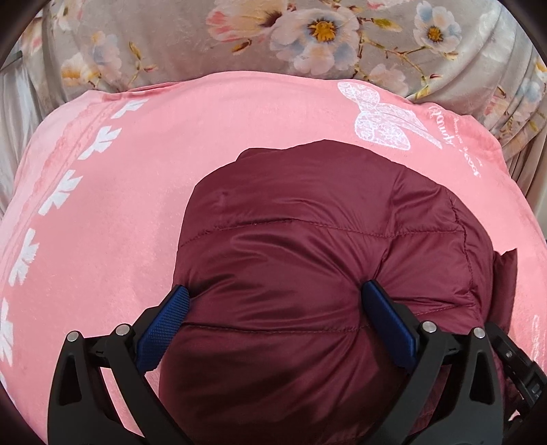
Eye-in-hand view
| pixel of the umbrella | not visible |
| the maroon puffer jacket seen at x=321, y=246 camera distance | 10 cm |
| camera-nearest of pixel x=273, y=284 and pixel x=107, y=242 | pixel x=273, y=284 |
